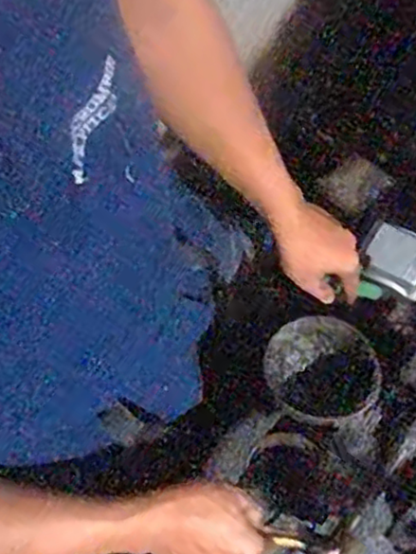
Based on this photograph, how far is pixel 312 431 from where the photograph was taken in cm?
72.0

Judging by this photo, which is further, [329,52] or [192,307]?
[329,52]

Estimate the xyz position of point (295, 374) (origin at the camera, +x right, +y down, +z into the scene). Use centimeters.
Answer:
(9.9, 11.1, 76.3)

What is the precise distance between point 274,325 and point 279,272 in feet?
0.25

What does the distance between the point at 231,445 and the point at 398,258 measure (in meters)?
0.29

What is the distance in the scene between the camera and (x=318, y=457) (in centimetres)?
70.7

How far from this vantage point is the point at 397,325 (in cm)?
76.7

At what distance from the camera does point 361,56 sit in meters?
1.06

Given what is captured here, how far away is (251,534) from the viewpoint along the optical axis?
0.56 metres

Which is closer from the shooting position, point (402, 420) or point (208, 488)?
point (208, 488)

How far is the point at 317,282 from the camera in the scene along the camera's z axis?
0.67m

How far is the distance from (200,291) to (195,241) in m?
0.06

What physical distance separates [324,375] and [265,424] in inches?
3.44

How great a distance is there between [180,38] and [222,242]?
6.29 inches

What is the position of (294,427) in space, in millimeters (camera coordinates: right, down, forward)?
(93, 163, 726)

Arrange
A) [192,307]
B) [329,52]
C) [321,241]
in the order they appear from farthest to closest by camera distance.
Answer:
[329,52] → [321,241] → [192,307]

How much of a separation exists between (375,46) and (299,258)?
1.899 feet

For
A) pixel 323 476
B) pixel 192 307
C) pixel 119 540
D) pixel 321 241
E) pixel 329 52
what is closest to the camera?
pixel 119 540

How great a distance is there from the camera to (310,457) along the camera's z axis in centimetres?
70.9

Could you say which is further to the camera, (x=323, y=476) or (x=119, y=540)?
(x=323, y=476)

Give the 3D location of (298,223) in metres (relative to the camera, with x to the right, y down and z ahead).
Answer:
(0.080, -0.047, 0.597)

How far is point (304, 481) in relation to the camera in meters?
0.70

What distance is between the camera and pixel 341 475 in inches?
27.28
